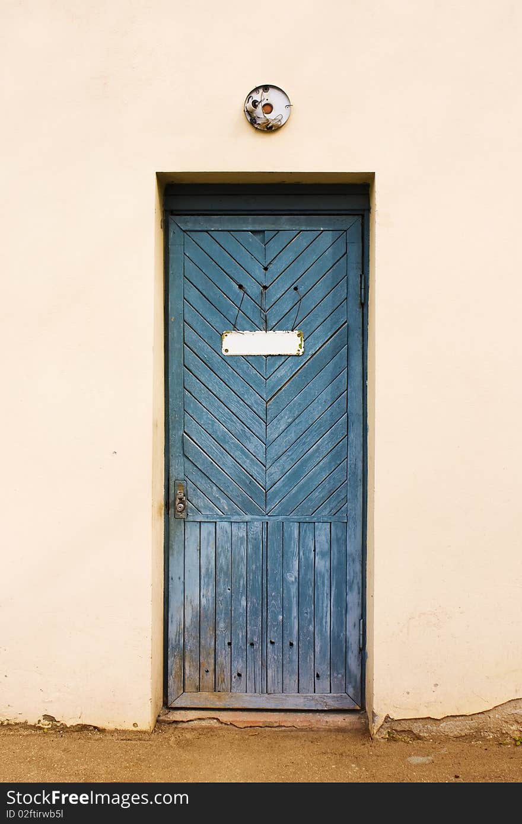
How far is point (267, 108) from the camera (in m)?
2.812
